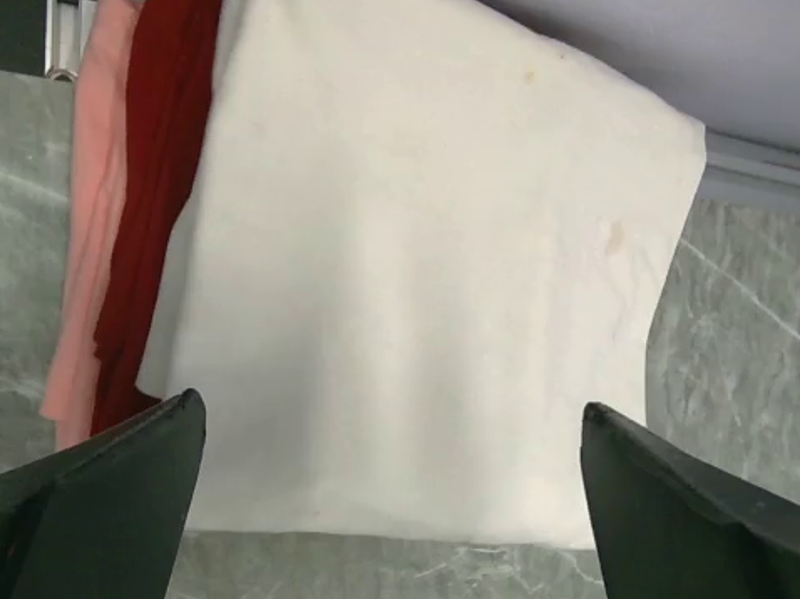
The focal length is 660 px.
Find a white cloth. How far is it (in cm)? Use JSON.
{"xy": [437, 211], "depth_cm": 26.4}
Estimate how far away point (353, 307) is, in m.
0.25
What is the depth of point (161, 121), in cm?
25.0
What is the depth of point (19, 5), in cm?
25.6
